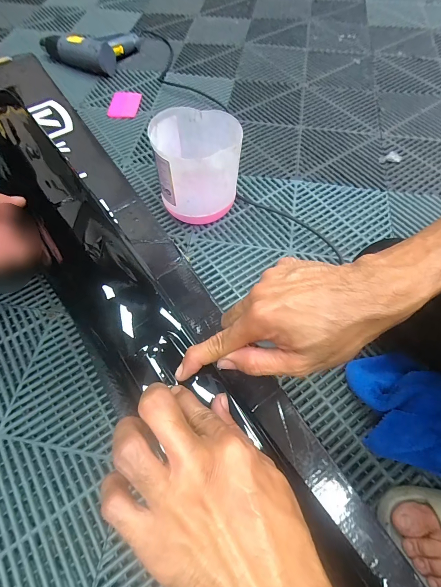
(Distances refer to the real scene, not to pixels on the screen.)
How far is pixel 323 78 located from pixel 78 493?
3.739ft

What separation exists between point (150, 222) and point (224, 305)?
0.193 metres

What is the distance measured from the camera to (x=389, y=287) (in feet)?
0.710

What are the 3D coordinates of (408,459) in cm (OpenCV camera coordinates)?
(24.2, 21.5, 39.4)

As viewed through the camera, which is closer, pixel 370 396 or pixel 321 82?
pixel 370 396

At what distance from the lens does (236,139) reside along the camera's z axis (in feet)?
1.866

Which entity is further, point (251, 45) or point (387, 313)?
point (251, 45)

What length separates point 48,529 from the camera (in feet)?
1.277

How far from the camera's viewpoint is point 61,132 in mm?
538

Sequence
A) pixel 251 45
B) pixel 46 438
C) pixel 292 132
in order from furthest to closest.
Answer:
pixel 251 45, pixel 292 132, pixel 46 438

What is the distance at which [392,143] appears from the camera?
74.6 cm

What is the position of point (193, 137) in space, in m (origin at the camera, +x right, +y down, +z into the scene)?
(-0.053, -0.302, 0.590)

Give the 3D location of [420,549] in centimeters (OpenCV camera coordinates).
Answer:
(22.9, 29.4, 35.0)

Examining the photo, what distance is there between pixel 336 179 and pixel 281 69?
49.3 centimetres

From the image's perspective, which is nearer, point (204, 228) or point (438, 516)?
point (438, 516)

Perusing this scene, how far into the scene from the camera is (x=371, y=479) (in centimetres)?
41.2

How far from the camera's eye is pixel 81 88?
88.5 centimetres

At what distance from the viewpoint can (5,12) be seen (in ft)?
3.757

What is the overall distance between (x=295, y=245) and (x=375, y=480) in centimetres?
39.9

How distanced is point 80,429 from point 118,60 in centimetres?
105.6

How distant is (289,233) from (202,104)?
0.502 meters

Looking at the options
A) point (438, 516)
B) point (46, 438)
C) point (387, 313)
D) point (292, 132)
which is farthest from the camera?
point (292, 132)

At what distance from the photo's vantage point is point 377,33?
105.9 centimetres
